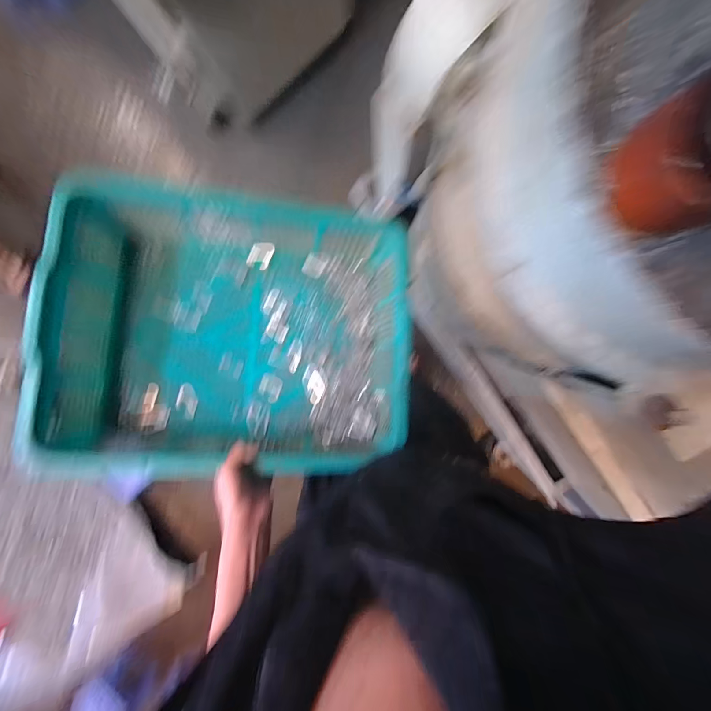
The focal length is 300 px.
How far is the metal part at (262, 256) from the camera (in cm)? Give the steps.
Opposite edges: (271, 242), (260, 270)
True size ≈ 5.3 cm
Size in the image = √((271 − 260)² + (270 − 242)²) = 30 px
Distance = focal length × true size / size in the image = 300 × 5.3 / 30 = 53.0 cm
